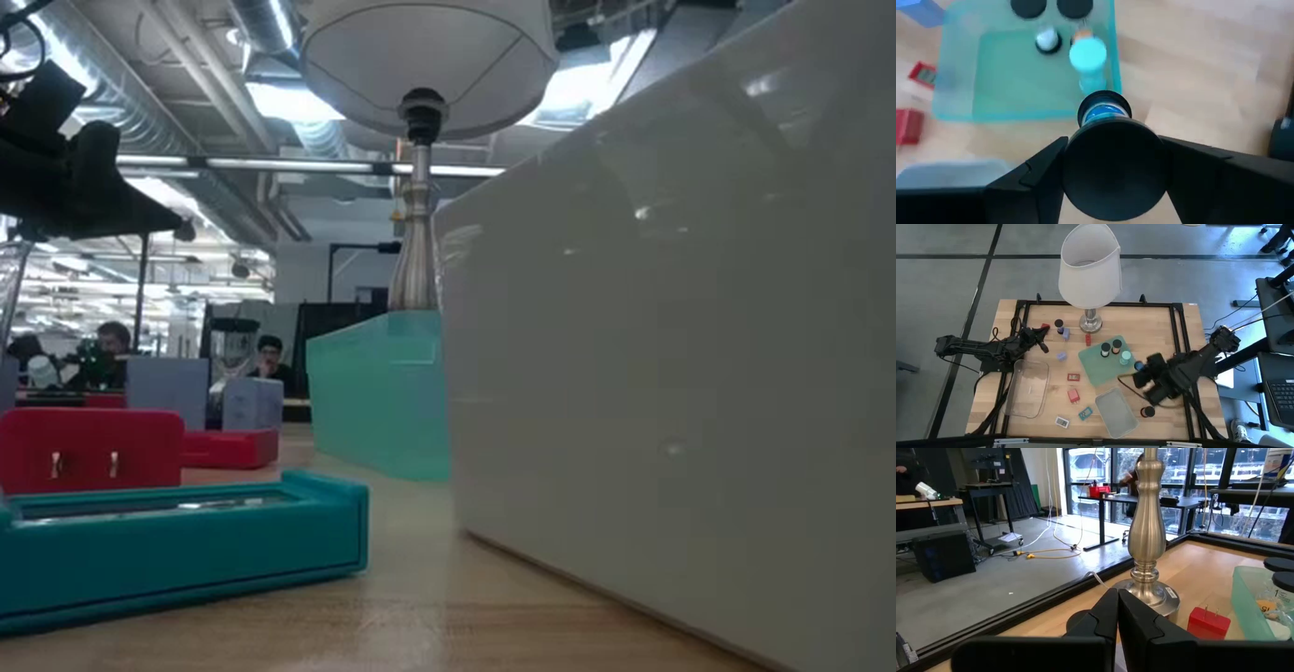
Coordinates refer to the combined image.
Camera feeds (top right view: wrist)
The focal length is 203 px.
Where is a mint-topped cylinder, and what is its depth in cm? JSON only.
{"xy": [1089, 57], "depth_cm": 23.4}
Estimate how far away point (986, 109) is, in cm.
33.3
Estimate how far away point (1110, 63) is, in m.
0.337
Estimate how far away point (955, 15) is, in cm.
34.2
